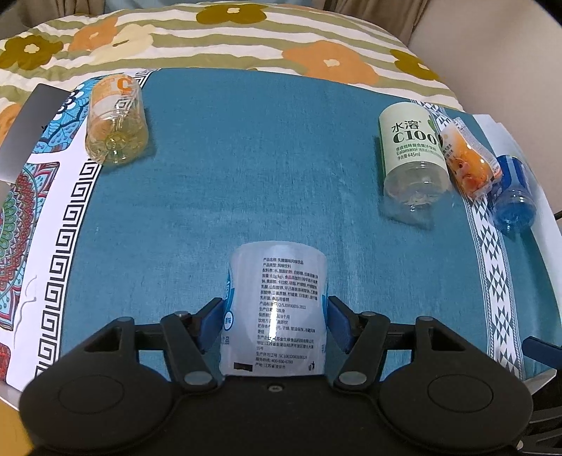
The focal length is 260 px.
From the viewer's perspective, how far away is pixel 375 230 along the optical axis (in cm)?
21.5

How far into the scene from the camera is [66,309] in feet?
0.508

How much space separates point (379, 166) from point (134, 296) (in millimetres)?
250

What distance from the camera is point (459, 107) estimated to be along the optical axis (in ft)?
1.879

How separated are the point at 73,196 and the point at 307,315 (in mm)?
230

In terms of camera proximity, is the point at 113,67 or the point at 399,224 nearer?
the point at 399,224

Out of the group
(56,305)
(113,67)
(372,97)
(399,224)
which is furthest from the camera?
(113,67)

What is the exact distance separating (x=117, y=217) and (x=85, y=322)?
0.090 meters

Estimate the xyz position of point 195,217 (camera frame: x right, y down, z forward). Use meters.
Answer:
(-0.064, -0.021, 0.198)

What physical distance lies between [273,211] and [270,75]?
20.1cm

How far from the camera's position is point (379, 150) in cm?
25.2

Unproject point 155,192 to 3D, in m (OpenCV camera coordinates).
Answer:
(-0.102, -0.044, 0.202)

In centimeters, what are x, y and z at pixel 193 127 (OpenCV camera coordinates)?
(-8.2, -11.6, 23.3)

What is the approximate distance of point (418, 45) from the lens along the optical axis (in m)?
0.874

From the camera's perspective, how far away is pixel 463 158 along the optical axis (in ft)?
0.726

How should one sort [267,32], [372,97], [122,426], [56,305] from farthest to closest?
[267,32] > [372,97] > [56,305] > [122,426]

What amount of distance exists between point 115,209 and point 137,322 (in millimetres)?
97

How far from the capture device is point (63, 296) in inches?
6.21

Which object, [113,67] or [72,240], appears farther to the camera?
[113,67]

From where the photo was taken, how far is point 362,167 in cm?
23.9

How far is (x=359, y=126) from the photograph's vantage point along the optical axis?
0.263 meters

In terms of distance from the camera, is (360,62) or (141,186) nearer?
(141,186)

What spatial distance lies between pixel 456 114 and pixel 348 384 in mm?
481
